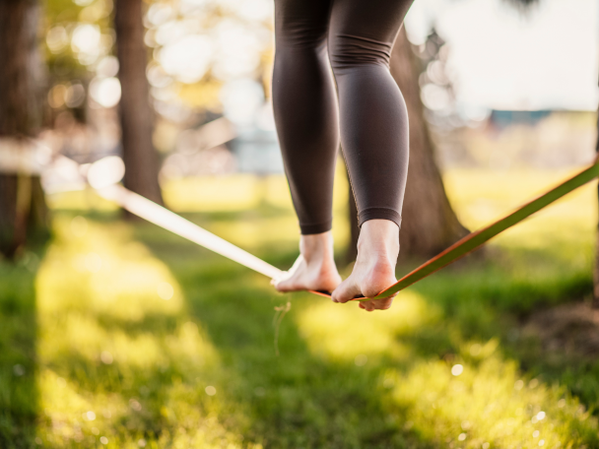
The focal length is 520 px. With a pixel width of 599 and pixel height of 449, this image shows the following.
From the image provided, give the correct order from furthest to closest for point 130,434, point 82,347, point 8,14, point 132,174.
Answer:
point 132,174
point 8,14
point 82,347
point 130,434

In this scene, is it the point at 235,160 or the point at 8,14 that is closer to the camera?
the point at 8,14

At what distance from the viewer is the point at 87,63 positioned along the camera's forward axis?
49.9 feet

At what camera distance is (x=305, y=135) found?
1.36 meters

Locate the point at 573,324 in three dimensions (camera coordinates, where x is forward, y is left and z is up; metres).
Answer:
(2.26, -1.18, -0.43)

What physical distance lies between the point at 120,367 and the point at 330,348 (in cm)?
89

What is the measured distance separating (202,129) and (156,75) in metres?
7.10

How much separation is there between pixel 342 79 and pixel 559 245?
3636mm

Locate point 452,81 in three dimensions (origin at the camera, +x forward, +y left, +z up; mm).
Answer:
(24224, -7081, 6627)

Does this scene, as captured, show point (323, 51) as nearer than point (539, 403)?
Yes

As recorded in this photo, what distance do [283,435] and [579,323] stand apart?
4.53ft

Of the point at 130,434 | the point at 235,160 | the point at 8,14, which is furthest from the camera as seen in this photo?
the point at 235,160

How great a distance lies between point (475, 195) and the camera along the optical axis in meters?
7.77

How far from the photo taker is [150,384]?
77.7 inches

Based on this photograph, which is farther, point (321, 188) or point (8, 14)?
point (8, 14)

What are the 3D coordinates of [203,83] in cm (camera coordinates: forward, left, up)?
(1204, 222, 326)

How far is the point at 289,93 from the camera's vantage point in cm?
136

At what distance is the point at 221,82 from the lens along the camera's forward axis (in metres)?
12.2

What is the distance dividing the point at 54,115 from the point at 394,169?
2039 cm

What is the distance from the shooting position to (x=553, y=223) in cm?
545

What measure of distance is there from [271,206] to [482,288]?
282 inches

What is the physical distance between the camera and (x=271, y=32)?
446 inches

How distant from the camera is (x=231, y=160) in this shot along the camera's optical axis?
1031 inches
